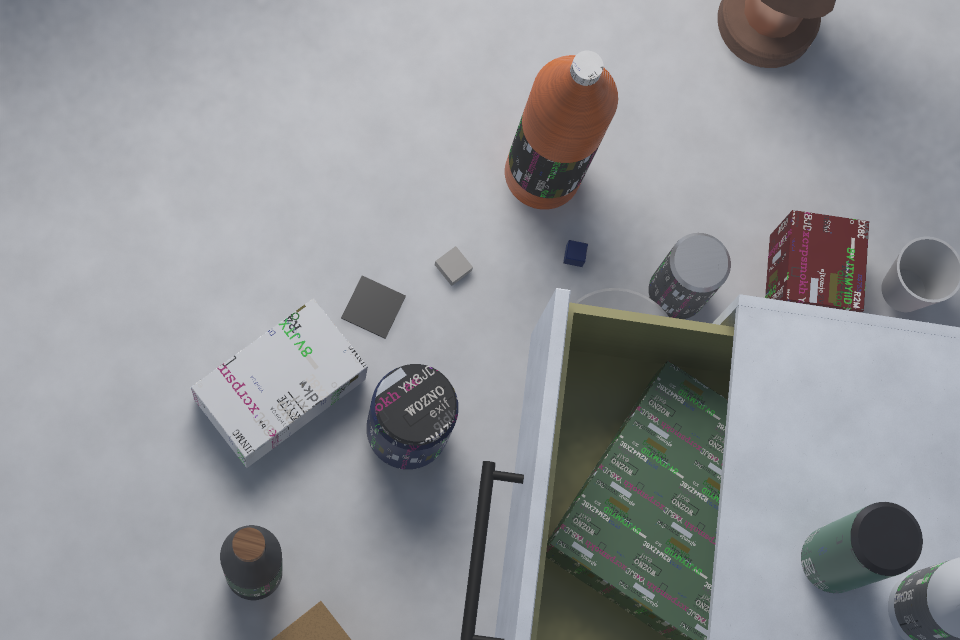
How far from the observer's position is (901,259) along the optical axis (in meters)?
1.938

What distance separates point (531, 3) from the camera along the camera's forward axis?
2.015 m

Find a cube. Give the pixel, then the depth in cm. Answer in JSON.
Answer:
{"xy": [575, 253], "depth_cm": 192.0}

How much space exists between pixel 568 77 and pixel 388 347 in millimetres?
386

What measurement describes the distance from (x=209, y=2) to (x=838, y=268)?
30.23 inches

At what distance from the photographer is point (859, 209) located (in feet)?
6.537

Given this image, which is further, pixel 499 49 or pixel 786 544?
pixel 499 49

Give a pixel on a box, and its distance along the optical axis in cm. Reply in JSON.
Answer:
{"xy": [653, 509], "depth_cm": 146.2}

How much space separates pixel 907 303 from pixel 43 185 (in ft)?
3.157

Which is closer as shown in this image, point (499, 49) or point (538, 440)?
point (538, 440)

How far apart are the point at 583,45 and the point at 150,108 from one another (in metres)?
0.501

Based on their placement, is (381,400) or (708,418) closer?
(708,418)

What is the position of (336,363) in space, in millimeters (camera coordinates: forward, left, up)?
(1816, 151, -46)

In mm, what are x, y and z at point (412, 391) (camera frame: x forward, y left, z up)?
(1739, 68, -72)

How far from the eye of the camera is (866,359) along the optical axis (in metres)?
1.405

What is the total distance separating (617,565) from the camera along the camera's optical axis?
144.7 cm

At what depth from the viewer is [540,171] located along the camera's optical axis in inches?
72.49

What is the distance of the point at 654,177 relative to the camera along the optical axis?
197.6 centimetres

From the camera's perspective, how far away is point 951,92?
6.701ft
